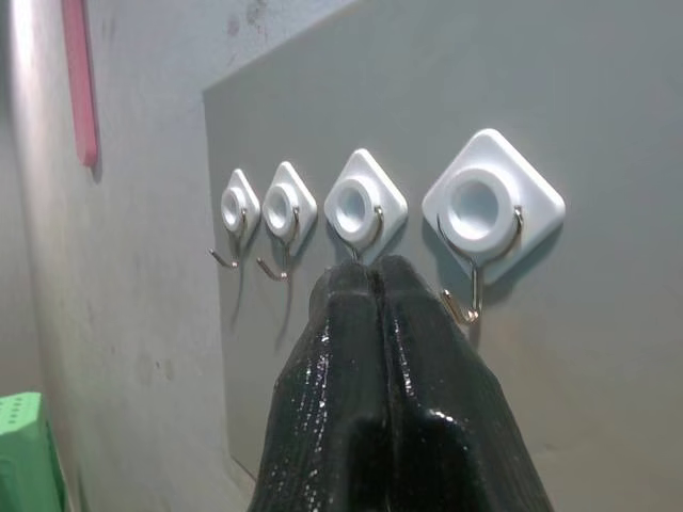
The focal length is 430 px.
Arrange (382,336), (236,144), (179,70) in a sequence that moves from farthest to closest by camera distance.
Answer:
1. (179,70)
2. (236,144)
3. (382,336)

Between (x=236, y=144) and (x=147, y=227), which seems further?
(x=147, y=227)

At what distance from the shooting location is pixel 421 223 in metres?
0.17

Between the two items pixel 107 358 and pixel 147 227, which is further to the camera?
pixel 107 358

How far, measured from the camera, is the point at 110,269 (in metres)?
0.64

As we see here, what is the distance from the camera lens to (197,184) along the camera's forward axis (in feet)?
1.15

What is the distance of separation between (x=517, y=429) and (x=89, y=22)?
76.4 cm

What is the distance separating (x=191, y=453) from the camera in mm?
417

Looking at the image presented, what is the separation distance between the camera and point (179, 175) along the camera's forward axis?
14.98 inches

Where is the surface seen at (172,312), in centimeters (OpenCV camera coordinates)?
(-17.2, 6.3, 43.7)

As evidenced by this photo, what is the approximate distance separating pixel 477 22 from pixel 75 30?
2.385 feet

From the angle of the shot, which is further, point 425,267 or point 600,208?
point 425,267

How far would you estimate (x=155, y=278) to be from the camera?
18.63 inches

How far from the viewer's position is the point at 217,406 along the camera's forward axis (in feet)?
1.19

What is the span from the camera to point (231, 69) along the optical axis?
0.29m

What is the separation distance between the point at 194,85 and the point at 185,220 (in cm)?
11.5

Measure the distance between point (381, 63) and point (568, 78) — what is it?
79 mm

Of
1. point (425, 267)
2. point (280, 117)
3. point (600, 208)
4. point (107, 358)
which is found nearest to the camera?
point (600, 208)

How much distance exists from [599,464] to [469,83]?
12.9 cm

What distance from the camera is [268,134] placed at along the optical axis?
0.835 feet

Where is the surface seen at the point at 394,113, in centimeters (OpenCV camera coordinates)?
(2.2, -5.7, 17.7)

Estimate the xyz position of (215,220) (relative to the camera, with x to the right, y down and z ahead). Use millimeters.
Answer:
(-96, -23, 328)

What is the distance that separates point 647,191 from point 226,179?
0.828ft
